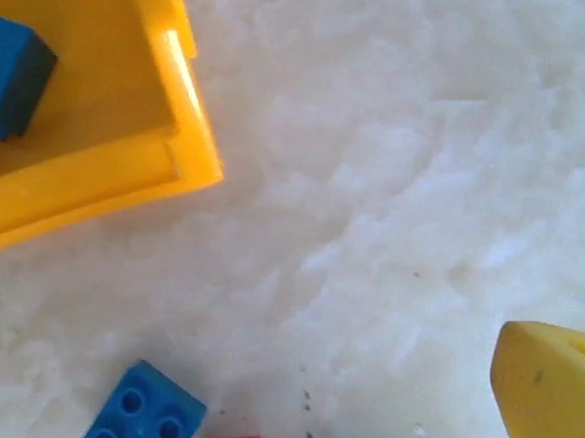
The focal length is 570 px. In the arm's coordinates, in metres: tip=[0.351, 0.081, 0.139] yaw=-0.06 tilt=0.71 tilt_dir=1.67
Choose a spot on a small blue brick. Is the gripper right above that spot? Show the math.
Small blue brick: pixel (140, 434)
Spot straight below the gripper: (258, 309)
Offset right in the image ≈ -0.040 m
Offset up in the image ≈ -0.040 m
Image right, in the arm's axes = (cos(yaw), sin(yaw)) = (cos(-0.06), sin(-0.06)) = (0.998, -0.060)
Image up, in the arm's axes = (-sin(yaw), cos(yaw)) = (0.060, 0.998)
Move = offset right × image right + offset up × image up = -0.040 × (0.998, -0.060) + (-0.040) × (0.060, 0.998) = (-0.042, -0.038) m
New position = tip + move = (0.351, 0.081) + (-0.042, -0.038) = (0.309, 0.043) m
Length of the move = √((-0.042)² + (-0.038)²) = 0.057 m
Lined up (within 0.02 m)? 0.057 ≥ 0.02, so no
